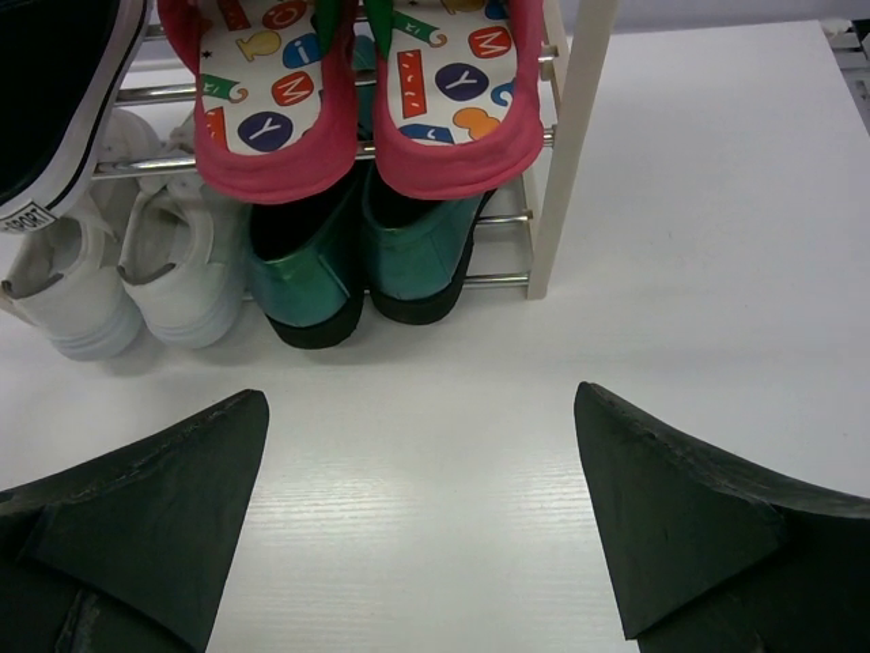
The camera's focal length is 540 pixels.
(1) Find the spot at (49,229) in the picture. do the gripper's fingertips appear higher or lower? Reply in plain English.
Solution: The gripper's fingertips are lower in the picture.
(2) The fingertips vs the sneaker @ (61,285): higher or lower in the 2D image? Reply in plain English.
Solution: In the 2D image, the fingertips appear lower than the sneaker @ (61,285).
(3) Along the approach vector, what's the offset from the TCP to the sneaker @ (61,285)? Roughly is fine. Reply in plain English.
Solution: Measured along the approach axis, the fingertips are short of the sneaker @ (61,285) by 18 centimetres.
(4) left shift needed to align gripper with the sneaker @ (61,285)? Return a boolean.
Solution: true
